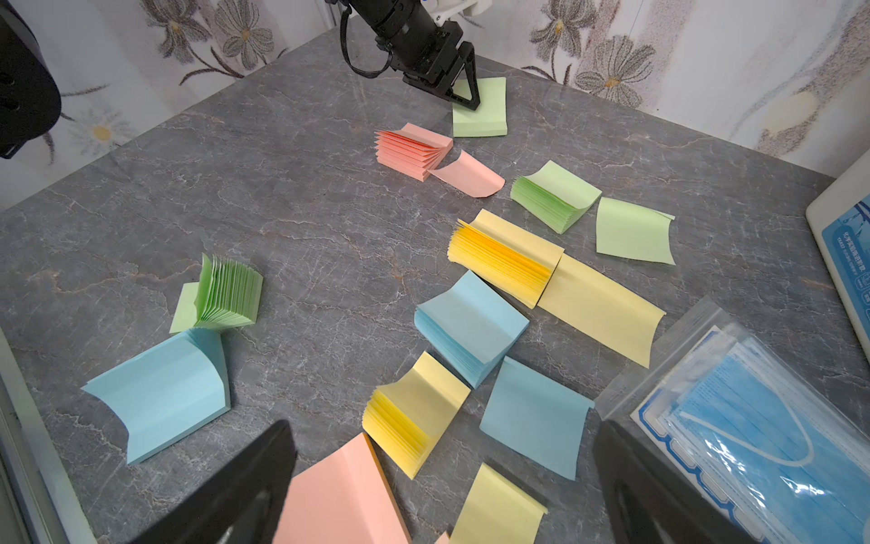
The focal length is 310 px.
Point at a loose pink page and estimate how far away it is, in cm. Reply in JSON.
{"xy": [468, 174], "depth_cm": 41.4}
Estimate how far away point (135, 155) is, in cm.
48.4
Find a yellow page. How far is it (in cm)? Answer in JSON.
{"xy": [499, 508], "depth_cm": 22.7}
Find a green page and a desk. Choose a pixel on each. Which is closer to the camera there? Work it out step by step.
Green page: at (633, 231), depth ≈ 35.1 cm
Desk: at (306, 211), depth ≈ 39.9 cm
Comparison: 35.1 < 39.9
Closer to the camera: green page
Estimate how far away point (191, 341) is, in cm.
26.7
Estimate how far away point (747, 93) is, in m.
0.377
